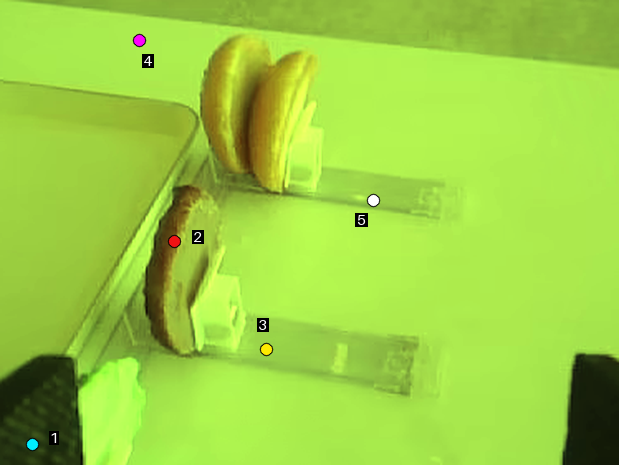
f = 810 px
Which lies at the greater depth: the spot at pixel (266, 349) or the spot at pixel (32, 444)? The spot at pixel (266, 349).
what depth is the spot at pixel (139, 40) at 28 inches.
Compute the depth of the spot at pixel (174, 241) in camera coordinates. 16 inches.
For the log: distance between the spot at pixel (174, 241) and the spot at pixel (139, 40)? 15 inches.
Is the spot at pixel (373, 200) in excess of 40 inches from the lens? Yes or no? No.
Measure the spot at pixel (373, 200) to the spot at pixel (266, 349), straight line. 6 inches.
